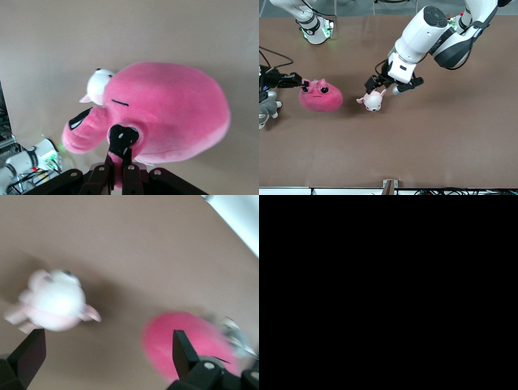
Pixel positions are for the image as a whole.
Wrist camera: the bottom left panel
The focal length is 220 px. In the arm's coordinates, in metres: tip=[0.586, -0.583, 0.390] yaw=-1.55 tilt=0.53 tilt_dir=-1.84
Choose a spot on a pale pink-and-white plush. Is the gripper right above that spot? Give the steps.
Pale pink-and-white plush: pixel (55, 303)
Where the gripper would land: (34, 255)
Error right in the image ≈ 0.005 m
Error up in the image ≈ -0.056 m
Image right, in the arm's axes = (cos(yaw), sin(yaw)) = (cos(-1.55), sin(-1.55)) = (0.021, -1.000)
Image up, in the arm's axes = (-sin(yaw), cos(yaw)) = (1.000, 0.021)
Move = error right × image right + error up × image up = 0.005 × (0.021, -1.000) + (-0.056) × (1.000, 0.021) = (-0.056, -0.006) m
New position = tip + move = (0.586, -0.583) + (-0.056, -0.006) = (0.530, -0.589) m
Distance to move = √((-0.056)² + (-0.006)²) = 0.056 m
Lined up (within 0.02 m)? 0.056 ≥ 0.02, so no
